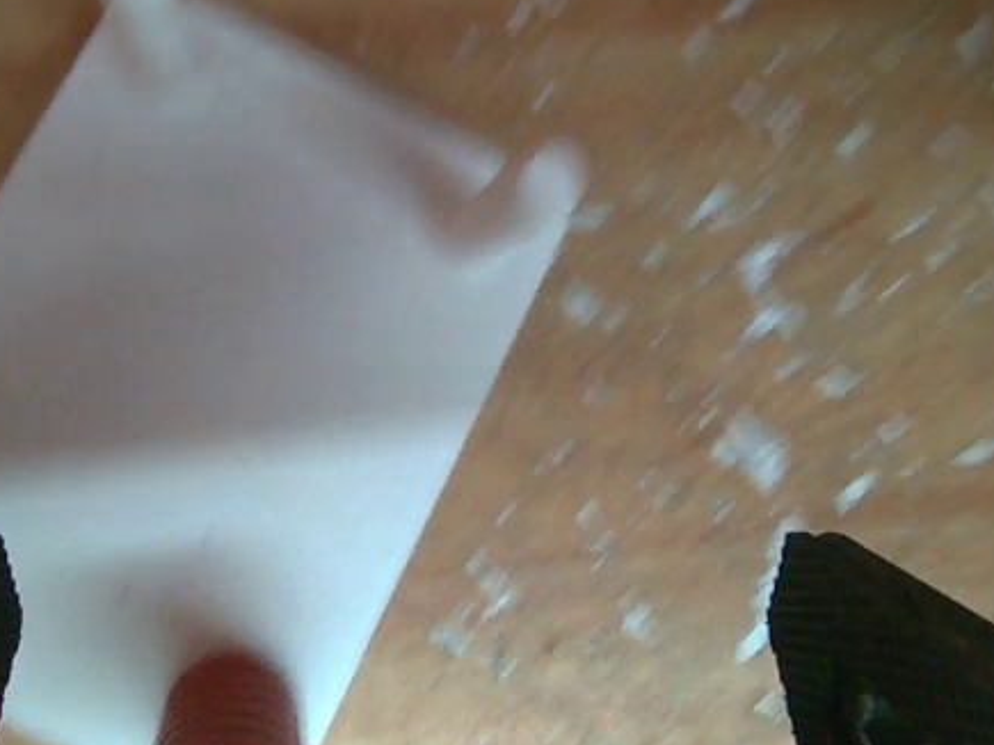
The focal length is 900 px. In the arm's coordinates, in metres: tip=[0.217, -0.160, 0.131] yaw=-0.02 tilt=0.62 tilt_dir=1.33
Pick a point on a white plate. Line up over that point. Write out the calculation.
White plate: at (257, 325)
Spot straight below the gripper: (323, 491)
Error right in the image ≈ -0.016 m
Error up in the image ≈ 0.038 m
Image right, in the arm's axes = (cos(yaw), sin(yaw)) = (cos(-0.02), sin(-0.02)) = (1.000, -0.020)
Image up, in the arm's axes = (-sin(yaw), cos(yaw)) = (0.020, 1.000)
Move = error right × image right + error up × image up = -0.016 × (1.000, -0.020) + 0.038 × (0.020, 1.000) = (-0.015, 0.038) m
Target = tip + move = (0.217, -0.160) + (-0.015, 0.038) = (0.202, -0.122) m
Length of the move = √((-0.015)² + 0.038²) = 0.041 m
Lined up already (within 0.02 m)? 0.041 ≥ 0.02, so no
